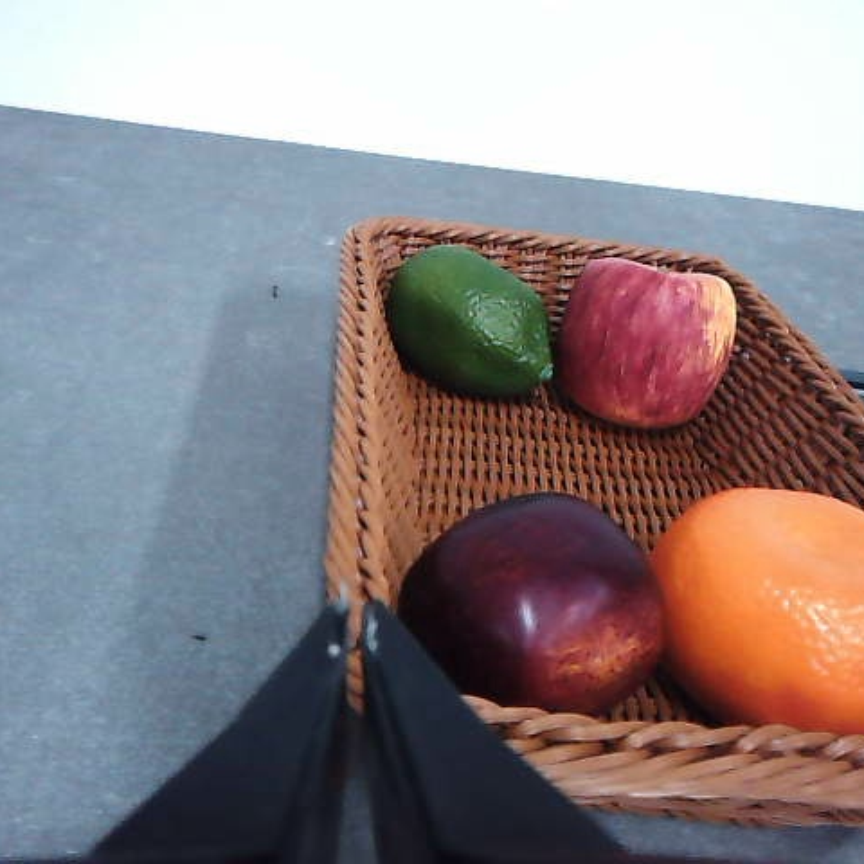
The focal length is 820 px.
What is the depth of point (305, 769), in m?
0.080
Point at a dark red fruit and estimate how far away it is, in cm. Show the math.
Pixel: (539, 603)
Edge pixels: (466, 517), (618, 702)
Apparent span = √((618 - 466)² + (702 - 517)²) = 239 px
True span ≈ 5.9 cm
Depth = focal length · true span / apparent span = 820 · 5.9 / 239 = 20.2 cm
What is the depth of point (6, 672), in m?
0.241
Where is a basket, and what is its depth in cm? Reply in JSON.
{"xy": [368, 452], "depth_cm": 23.9}
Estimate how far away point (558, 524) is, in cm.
21.4
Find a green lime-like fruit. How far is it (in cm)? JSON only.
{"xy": [470, 323], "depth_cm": 34.5}
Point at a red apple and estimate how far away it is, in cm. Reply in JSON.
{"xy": [647, 341], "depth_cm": 32.8}
